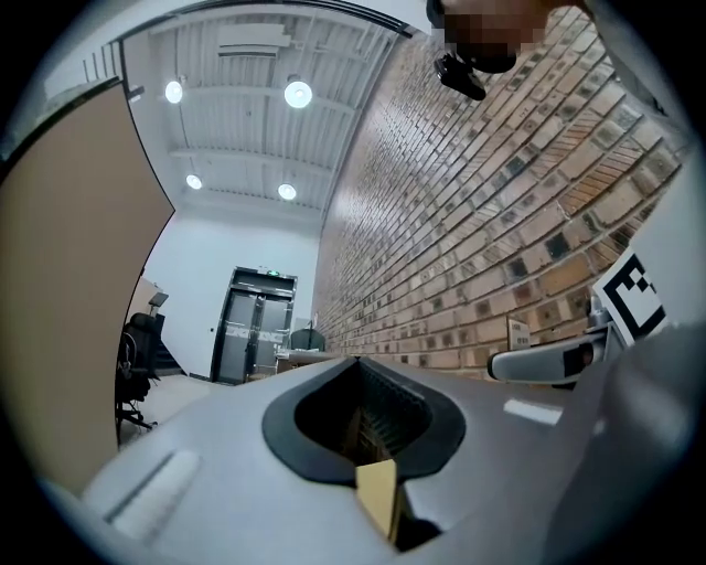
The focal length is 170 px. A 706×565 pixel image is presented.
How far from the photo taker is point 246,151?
3.464 meters

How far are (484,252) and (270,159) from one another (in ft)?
17.377

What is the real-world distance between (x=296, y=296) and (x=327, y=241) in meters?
1.827

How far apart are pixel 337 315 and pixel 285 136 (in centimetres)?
463.7

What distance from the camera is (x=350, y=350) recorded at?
1.216 m

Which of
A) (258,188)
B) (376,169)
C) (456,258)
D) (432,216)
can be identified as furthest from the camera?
(258,188)

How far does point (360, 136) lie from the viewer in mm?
2364

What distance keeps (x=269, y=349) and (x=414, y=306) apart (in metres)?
4.169

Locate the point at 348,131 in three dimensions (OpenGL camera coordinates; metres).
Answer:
(-0.129, 3.424, -3.096)

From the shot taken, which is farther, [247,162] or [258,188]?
[258,188]

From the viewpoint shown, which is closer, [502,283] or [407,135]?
[502,283]

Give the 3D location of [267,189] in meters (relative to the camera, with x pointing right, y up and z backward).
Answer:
(-2.819, 2.970, -4.706)

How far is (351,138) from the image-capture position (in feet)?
10.641

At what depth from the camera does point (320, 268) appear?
3.861 metres

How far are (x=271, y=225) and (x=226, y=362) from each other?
13.562ft

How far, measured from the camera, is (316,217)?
5.635 m

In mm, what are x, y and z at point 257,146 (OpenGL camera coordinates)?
(-2592, 3614, -3402)

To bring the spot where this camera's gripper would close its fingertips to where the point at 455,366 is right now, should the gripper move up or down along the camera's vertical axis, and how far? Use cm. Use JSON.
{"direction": "down", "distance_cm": 19.9}

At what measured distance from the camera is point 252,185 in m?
4.493

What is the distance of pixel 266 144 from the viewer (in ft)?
11.159

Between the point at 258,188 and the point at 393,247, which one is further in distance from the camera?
the point at 258,188

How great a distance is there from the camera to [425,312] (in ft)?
1.876

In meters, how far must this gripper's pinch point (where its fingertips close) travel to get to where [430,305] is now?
0.519

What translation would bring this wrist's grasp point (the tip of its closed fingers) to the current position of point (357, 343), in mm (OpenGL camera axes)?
(22, -385, -984)

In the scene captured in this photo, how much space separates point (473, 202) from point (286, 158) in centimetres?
523.0

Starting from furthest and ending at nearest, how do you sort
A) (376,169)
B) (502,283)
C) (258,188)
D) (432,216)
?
1. (258,188)
2. (376,169)
3. (432,216)
4. (502,283)

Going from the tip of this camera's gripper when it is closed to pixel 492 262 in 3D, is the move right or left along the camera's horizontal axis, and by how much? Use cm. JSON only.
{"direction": "right", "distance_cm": 35.3}
